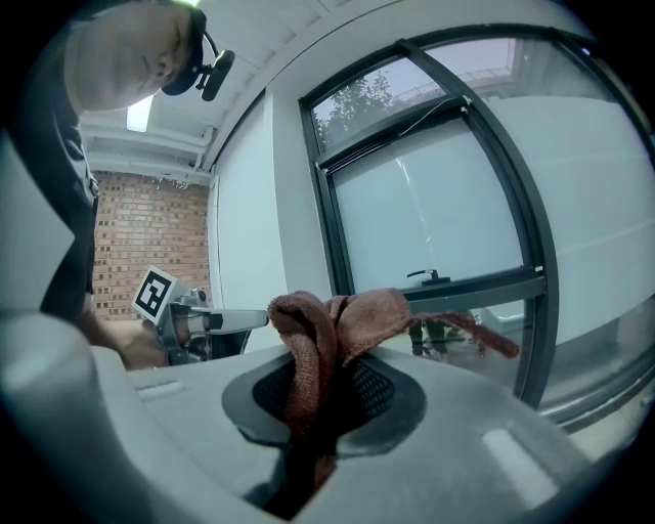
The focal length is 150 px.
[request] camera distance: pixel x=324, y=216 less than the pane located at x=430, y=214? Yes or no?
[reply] No.
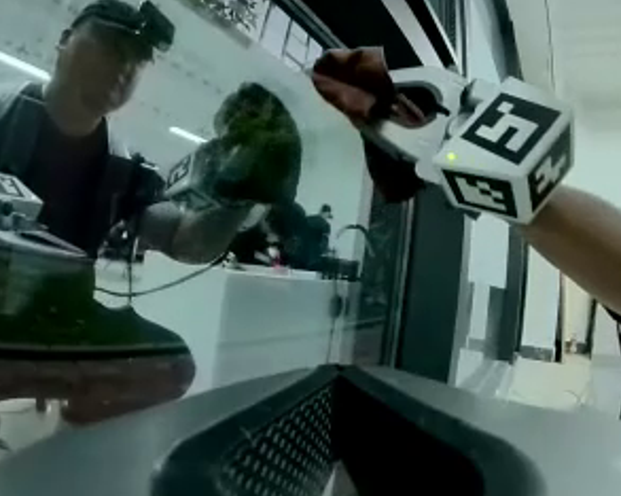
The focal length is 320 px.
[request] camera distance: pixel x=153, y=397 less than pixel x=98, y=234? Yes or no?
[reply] No.
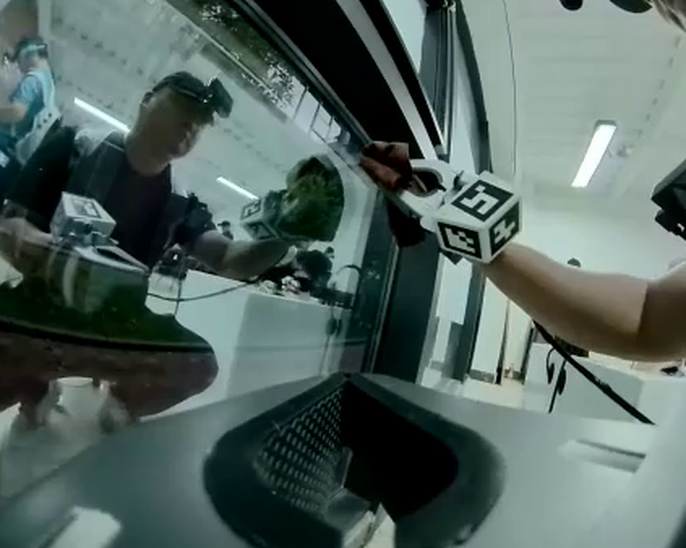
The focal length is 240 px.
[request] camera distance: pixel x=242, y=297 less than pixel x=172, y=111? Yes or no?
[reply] No.
